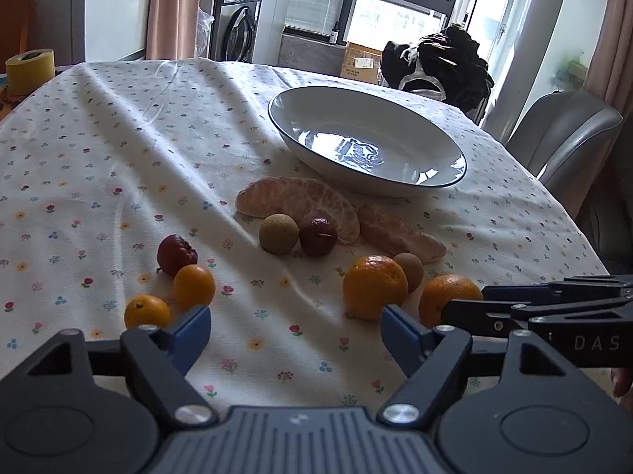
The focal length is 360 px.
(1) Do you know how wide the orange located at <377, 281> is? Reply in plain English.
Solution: A gripper closing on the orange located at <377, 281> needs an opening of about 3.8 cm.
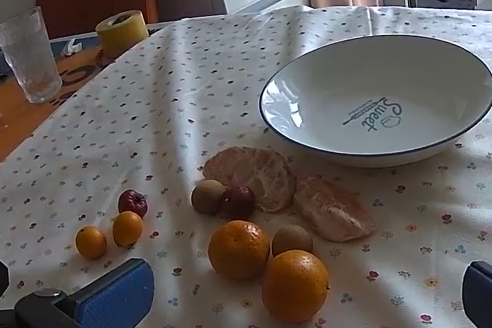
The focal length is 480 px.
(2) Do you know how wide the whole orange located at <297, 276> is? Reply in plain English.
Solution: A gripper closing on the whole orange located at <297, 276> needs an opening of about 3.7 cm.
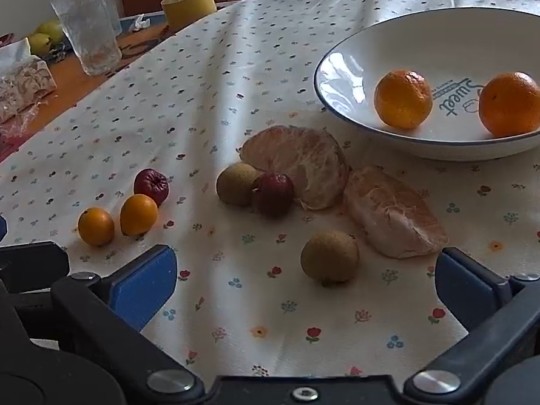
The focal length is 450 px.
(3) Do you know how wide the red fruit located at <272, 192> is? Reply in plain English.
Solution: A gripper closing on the red fruit located at <272, 192> needs an opening of about 2.5 cm.
